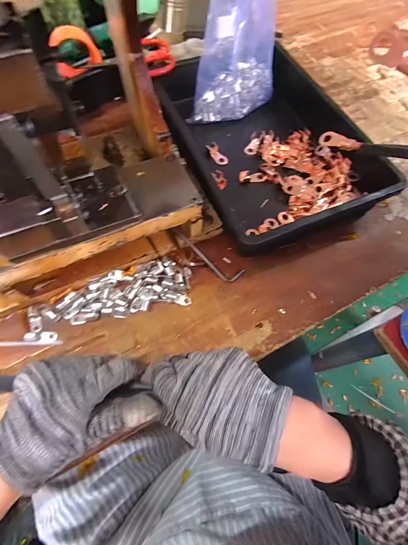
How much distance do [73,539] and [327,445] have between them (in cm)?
33.9

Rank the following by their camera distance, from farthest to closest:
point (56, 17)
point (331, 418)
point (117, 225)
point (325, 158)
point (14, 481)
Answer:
point (56, 17), point (325, 158), point (117, 225), point (331, 418), point (14, 481)

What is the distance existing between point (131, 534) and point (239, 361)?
0.940ft

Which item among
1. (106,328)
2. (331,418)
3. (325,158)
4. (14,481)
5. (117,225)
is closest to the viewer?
(14,481)

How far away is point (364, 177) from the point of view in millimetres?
401

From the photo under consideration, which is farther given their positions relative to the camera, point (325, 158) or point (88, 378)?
point (325, 158)

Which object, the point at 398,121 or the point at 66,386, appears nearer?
the point at 66,386

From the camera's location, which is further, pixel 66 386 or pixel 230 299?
pixel 230 299

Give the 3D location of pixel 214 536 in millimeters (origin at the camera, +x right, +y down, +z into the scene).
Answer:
(12, 289, 294)

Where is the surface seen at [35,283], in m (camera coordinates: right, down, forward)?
(-0.202, 0.013, 0.328)

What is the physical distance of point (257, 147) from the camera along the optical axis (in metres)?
0.458

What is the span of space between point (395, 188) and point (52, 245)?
41.1cm

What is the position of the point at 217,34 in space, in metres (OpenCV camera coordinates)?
(0.022, -0.369, 0.430)

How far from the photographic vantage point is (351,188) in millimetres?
413

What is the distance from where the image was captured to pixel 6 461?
18.7 cm

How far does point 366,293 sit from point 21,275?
1.351ft

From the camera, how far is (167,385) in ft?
0.680

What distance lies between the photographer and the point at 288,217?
15.51 inches

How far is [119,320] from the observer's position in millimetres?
335

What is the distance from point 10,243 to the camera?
253mm

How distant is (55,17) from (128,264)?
1.637 ft

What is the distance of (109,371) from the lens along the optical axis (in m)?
0.210

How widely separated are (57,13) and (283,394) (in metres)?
0.700
